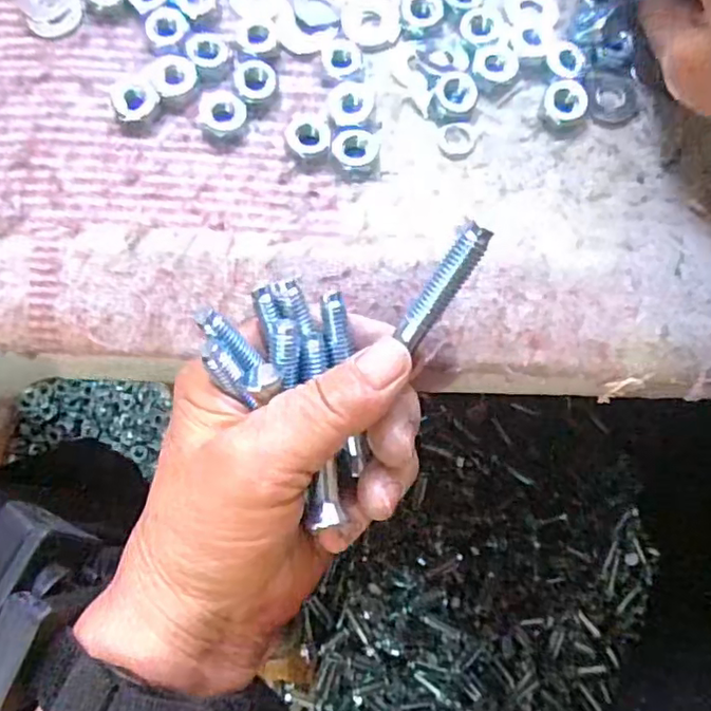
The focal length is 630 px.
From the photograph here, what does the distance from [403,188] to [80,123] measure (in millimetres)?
122

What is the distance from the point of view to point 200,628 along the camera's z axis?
176mm

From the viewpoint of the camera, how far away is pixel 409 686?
1.887 feet

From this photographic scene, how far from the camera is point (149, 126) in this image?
238mm

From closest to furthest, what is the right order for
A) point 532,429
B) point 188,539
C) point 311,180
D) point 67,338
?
point 188,539, point 67,338, point 311,180, point 532,429

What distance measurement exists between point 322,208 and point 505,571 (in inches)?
17.37

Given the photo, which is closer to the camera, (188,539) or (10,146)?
(188,539)

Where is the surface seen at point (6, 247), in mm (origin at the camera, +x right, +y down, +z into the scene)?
(-119, -36, 215)

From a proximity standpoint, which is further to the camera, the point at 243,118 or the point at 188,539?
the point at 243,118

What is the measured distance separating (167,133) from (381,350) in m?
0.125

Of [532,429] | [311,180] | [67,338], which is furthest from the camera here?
[532,429]

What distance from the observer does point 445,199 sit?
9.48 inches

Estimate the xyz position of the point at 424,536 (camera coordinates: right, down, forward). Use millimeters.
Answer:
(63, 168, 578)

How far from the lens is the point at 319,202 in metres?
0.237

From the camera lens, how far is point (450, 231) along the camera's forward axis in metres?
0.234

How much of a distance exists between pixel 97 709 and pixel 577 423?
589mm

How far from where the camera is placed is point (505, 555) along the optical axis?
574mm

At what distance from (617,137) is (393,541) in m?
0.429

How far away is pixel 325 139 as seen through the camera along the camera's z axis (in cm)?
24.2

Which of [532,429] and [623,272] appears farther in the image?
[532,429]

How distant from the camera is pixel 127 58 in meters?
0.247

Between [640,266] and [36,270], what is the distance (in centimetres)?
21.2

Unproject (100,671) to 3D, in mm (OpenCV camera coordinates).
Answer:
(-71, 89, 169)
